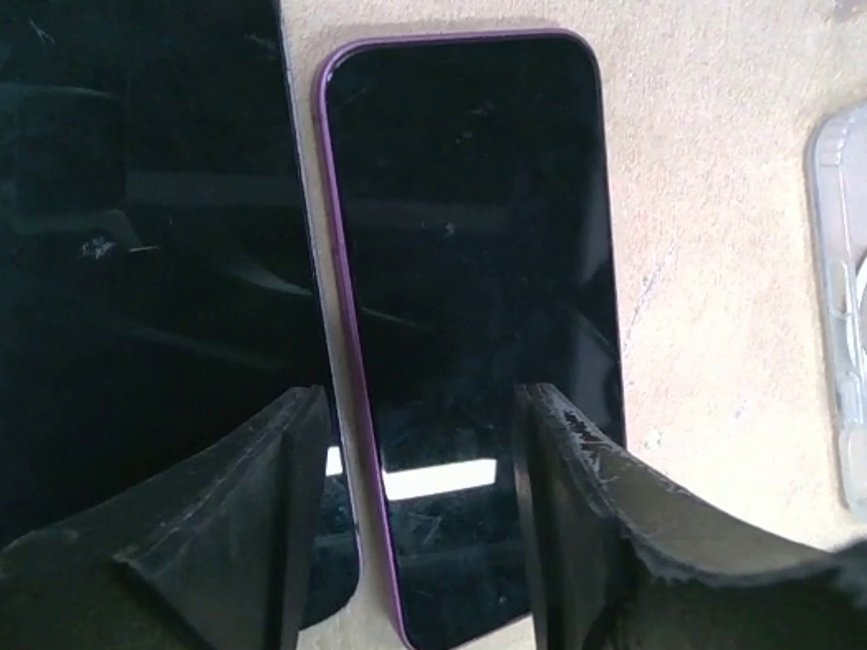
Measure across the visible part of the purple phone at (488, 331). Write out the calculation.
Actual size ≈ 14.5 cm
Opposite edges: (450, 35), (525, 612)
Size in the image = √((525 - 450)² + (612 - 35)²) = 582 px
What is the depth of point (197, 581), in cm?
7.9
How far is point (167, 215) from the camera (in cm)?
13.3
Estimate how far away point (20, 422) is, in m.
0.126
